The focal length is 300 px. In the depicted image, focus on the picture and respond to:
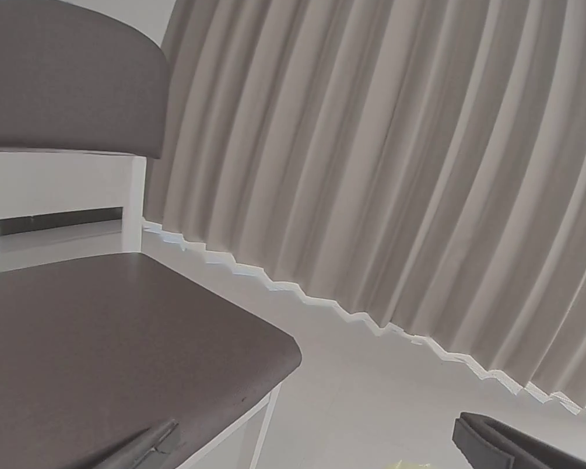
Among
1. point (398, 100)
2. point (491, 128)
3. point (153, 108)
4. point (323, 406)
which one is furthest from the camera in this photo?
point (398, 100)

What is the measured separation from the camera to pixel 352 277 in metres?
1.480

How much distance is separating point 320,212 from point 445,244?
0.610m

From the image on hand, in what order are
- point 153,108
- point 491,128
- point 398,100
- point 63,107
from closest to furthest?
point 63,107 → point 153,108 → point 491,128 → point 398,100

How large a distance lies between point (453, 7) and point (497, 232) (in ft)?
3.269

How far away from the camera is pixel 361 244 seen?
1.448m

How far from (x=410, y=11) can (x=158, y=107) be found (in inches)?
51.90

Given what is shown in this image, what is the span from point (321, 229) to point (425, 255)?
516 mm

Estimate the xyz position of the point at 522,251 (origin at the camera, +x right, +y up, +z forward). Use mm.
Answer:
(956, -47, 1070)

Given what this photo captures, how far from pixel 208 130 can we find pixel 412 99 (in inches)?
44.01

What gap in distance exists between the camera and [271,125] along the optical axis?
1523 mm

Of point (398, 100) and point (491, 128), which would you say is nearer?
point (491, 128)

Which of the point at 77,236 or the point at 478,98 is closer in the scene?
the point at 478,98

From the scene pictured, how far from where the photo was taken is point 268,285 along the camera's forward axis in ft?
4.655

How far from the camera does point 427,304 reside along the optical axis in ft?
4.288

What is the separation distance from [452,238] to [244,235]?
1057mm

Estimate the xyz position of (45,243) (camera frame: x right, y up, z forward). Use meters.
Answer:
(-1.156, -0.011, 1.182)

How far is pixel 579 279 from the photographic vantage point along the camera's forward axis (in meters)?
0.883

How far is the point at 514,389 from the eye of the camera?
38.18 inches

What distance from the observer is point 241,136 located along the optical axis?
1643 millimetres

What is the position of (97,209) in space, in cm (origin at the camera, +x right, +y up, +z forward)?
(-121.6, 18.2, 170.5)

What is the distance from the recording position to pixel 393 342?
1.182 meters

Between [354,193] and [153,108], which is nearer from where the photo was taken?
[153,108]
